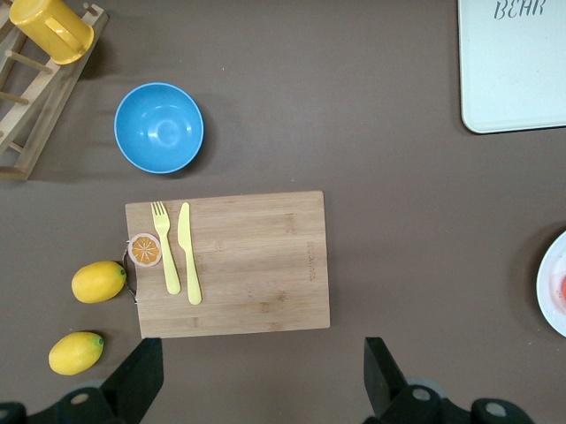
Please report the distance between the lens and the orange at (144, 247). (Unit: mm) 570 mm
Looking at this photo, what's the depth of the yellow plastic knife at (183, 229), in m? 0.566 m
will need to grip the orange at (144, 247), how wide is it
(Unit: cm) 5.4 cm
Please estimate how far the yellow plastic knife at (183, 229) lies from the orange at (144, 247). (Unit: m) 0.073 m
